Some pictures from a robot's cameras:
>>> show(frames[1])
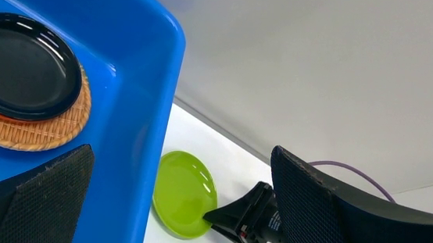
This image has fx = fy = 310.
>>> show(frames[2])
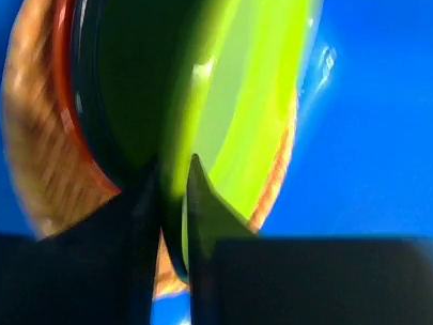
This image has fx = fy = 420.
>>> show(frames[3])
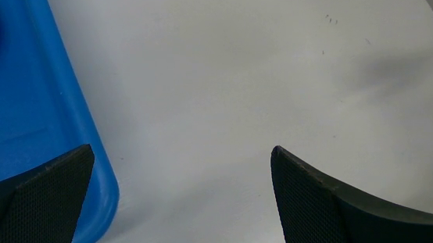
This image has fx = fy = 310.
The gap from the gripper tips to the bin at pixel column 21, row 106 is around 33.6 centimeters.
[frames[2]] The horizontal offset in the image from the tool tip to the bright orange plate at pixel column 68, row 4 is 3.3 centimeters left.
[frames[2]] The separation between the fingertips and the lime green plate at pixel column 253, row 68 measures 7.3 centimeters.
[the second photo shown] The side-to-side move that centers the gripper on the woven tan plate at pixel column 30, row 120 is 4.7 centimeters left.
